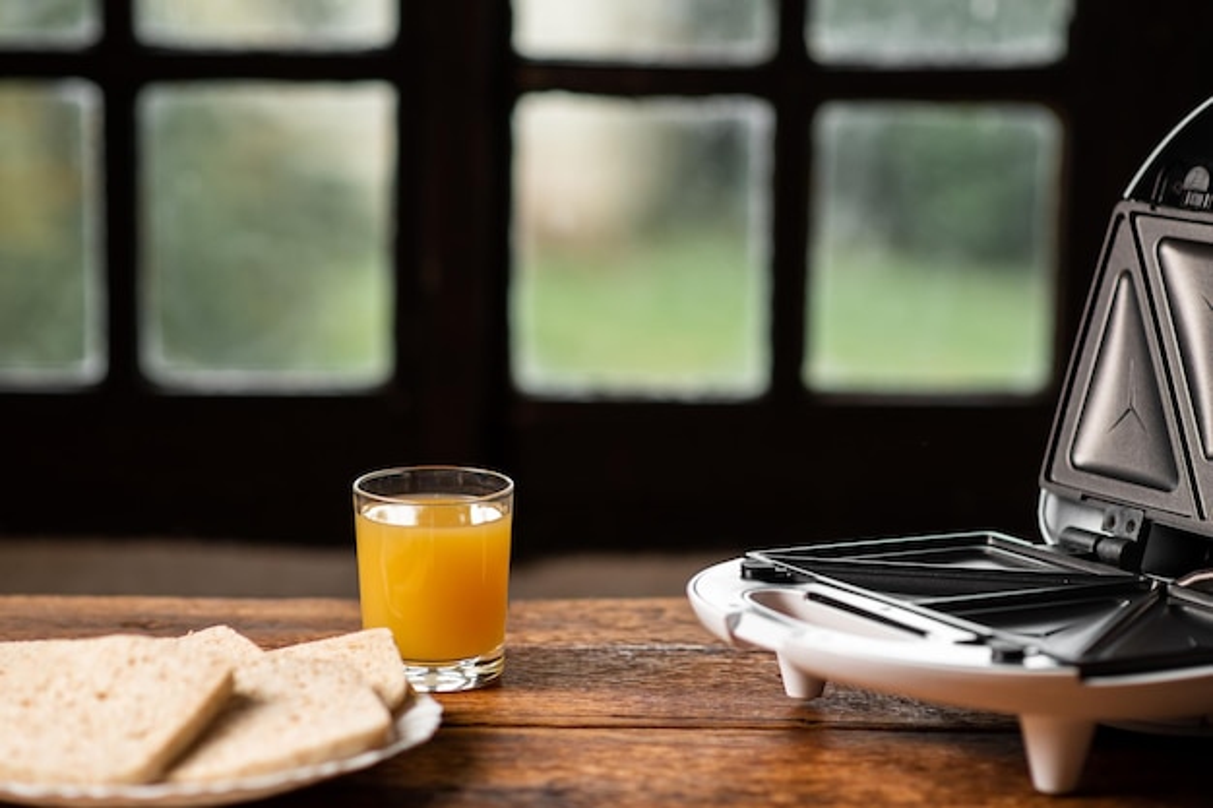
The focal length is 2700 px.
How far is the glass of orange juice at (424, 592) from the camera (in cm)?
114.0
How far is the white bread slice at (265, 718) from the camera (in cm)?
100.3
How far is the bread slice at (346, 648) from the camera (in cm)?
108.7
